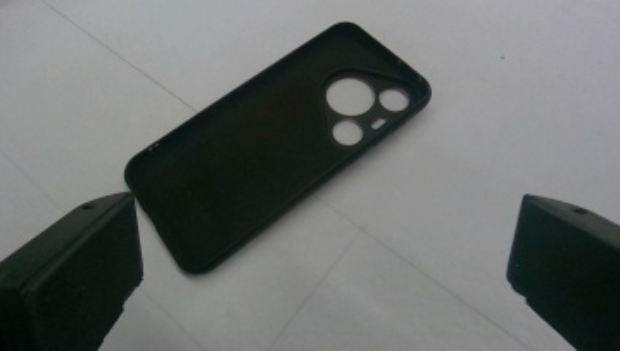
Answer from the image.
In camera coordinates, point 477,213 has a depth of 19.6 cm.
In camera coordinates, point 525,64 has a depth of 23.7 cm.
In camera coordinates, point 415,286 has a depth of 18.1 cm.
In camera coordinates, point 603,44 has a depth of 24.2 cm.
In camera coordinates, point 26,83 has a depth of 23.5 cm.
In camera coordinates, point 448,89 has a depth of 22.9 cm.
